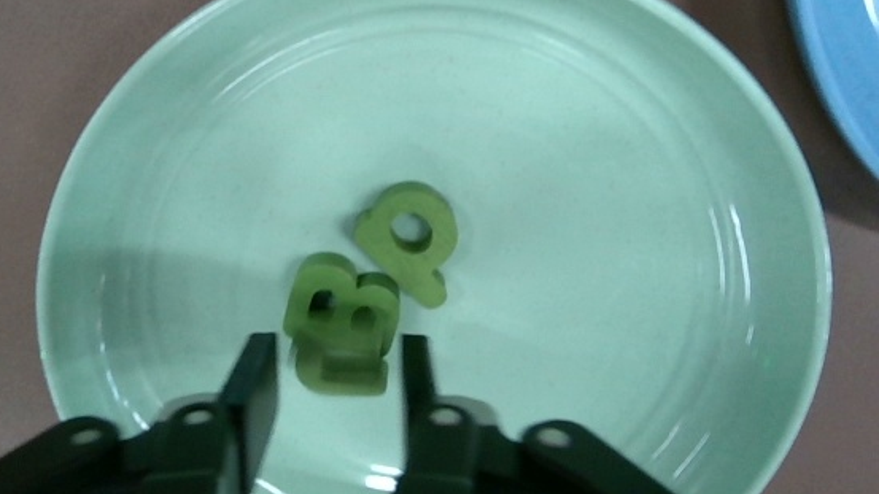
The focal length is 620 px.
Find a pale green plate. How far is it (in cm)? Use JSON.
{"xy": [577, 91], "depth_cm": 15.7}
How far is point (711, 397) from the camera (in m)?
0.17
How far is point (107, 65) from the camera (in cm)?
16.4
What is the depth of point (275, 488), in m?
0.19
